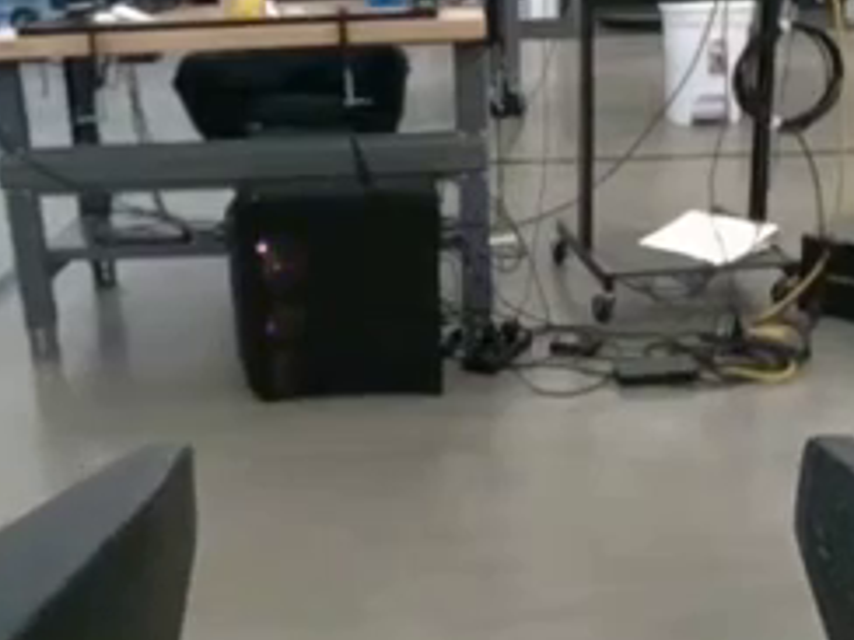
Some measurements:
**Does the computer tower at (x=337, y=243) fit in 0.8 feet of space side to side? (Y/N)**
N

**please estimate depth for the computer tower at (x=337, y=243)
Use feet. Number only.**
8.7

